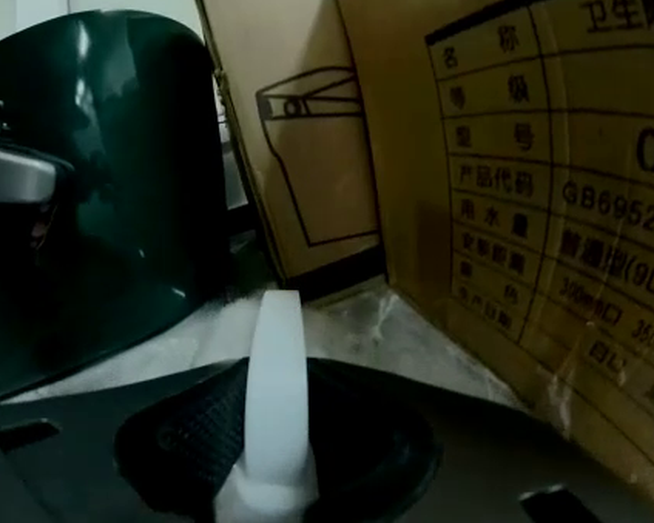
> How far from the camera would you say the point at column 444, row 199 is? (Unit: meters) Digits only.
0.194
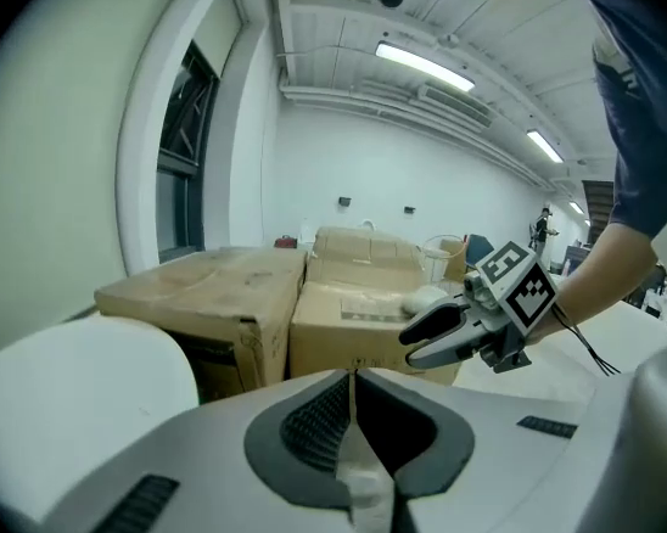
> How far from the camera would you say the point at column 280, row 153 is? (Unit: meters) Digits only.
2.396
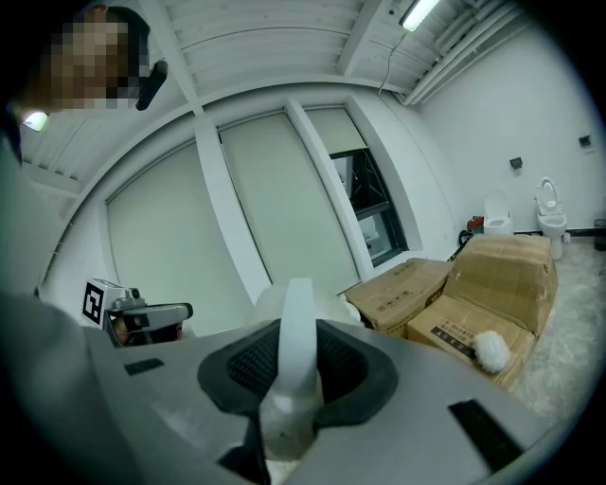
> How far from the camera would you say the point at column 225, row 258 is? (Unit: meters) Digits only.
1.135
